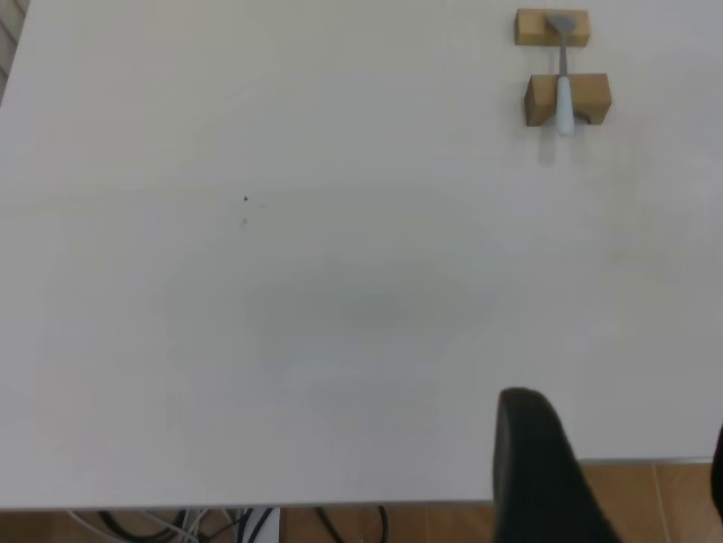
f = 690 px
Q1. Estimate the distance between the camera and the spoon located at (562, 79).
(a) 22 inches
(b) 40 inches
A1. a

Q2. Depth reading at the spot at pixel (462, 187)?
(a) 22 inches
(b) 5 inches
(c) 8 inches
(d) 13 inches
A2. a

Q3. Depth to the spot at pixel (31, 325), please.
(a) 20 inches
(b) 36 inches
(c) 12 inches
A3. a

